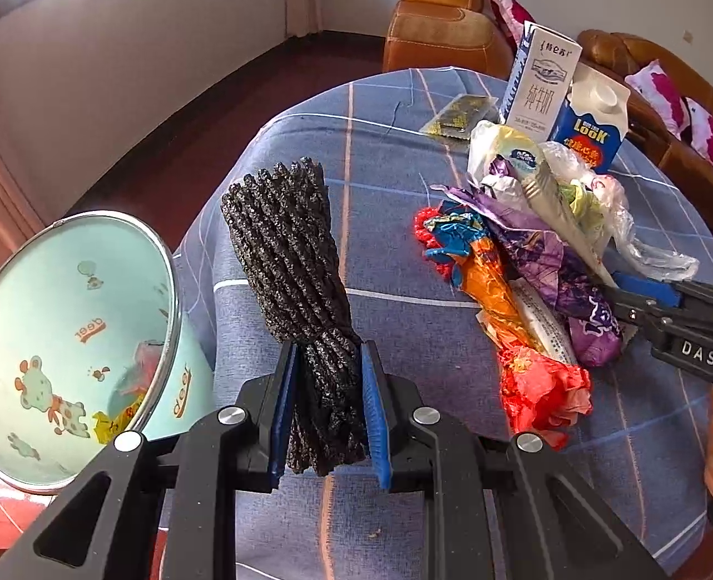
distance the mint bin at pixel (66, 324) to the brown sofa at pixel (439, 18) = 1.211 m.
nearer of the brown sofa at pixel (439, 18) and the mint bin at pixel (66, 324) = The mint bin.
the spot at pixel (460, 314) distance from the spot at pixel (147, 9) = 1.498 m.
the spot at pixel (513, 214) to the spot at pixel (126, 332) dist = 0.388 m.
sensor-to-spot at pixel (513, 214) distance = 0.160 m.
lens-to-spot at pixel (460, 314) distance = 0.192 m.
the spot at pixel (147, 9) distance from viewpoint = 0.792 m.
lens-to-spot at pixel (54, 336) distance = 0.248 m.
